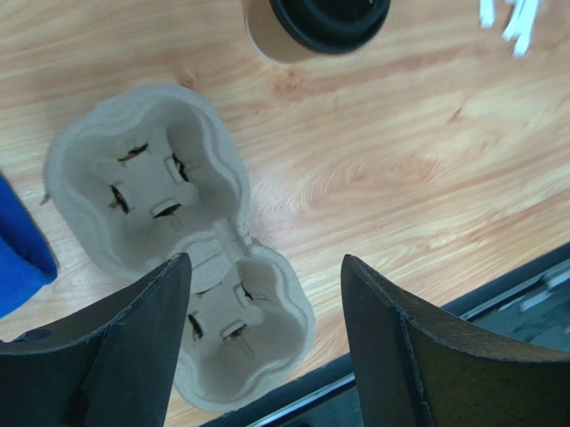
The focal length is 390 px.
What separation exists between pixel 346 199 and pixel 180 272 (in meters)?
0.27

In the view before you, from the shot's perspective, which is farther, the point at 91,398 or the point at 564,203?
the point at 564,203

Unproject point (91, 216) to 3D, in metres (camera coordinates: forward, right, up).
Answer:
(0.209, -0.108, -0.002)

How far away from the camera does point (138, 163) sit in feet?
0.83

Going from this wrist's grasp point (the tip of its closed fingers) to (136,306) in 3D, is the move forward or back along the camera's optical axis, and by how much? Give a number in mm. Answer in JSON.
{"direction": "back", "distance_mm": 58}

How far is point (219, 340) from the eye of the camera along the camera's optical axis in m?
0.29

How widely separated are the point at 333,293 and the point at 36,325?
25.8 cm

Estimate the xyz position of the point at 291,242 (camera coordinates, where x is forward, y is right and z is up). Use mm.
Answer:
(359, 6, -27)

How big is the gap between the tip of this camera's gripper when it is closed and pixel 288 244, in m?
0.21

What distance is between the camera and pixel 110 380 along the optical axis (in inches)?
2.87

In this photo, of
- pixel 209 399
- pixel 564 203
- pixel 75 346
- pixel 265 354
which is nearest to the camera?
pixel 75 346

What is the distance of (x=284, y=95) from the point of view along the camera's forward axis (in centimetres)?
34.0

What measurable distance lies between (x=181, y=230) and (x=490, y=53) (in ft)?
1.29

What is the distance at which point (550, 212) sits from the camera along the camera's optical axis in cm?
50.2

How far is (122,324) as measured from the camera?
0.08 meters

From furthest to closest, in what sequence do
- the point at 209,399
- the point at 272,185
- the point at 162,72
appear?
the point at 272,185 → the point at 162,72 → the point at 209,399

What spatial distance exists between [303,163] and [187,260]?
0.739ft

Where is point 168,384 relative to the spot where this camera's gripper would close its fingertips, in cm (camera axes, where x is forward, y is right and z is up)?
(-3.2, -2.9, -3.3)

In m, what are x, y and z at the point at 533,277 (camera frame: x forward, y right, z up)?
(0.506, 0.319, -0.083)

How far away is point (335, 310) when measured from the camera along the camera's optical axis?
387 mm

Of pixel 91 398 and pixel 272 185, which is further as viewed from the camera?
pixel 272 185

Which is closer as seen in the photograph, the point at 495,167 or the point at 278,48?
the point at 278,48

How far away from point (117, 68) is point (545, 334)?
0.59 meters

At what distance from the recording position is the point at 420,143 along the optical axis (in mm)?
406

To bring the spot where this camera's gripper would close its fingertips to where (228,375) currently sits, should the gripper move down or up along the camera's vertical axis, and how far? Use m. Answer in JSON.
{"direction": "down", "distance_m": 0.096}

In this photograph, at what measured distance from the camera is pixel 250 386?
0.872 ft

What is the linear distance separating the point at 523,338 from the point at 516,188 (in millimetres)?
191
